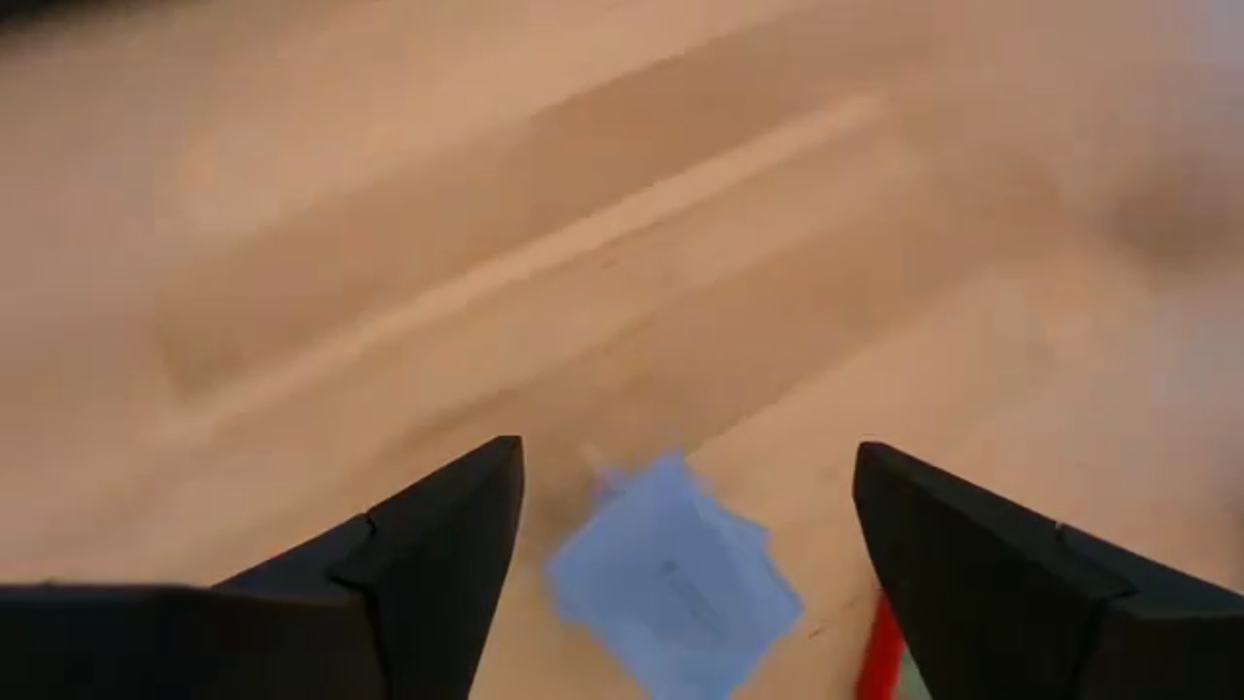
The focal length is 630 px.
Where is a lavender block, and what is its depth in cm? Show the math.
Pixel: (669, 580)
Opposite edges: (595, 513), (761, 663)
Apparent span = sqrt((761 - 595)**2 + (663 - 513)**2) = 224 px
Actual span ~ 5.6 cm
Distance from the camera = focal length * actual span / apparent span = 630 * 5.6 / 224 = 15.8 cm
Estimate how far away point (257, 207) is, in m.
0.21
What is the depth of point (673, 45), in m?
0.26
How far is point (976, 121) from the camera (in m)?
0.28
